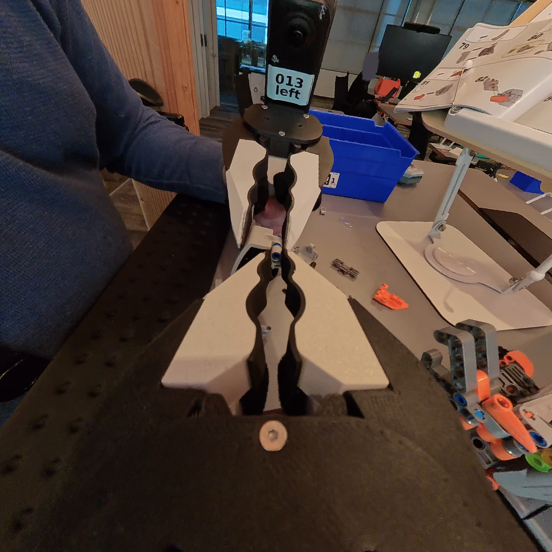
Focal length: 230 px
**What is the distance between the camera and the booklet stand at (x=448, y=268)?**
33.6 cm.

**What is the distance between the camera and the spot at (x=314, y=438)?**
4.9 cm.

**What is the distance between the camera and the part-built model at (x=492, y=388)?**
12.2 cm.

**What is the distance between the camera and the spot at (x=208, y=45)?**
406.9 cm.

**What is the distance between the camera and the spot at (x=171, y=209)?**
33.8 cm.

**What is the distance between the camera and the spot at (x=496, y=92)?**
24.7 cm.

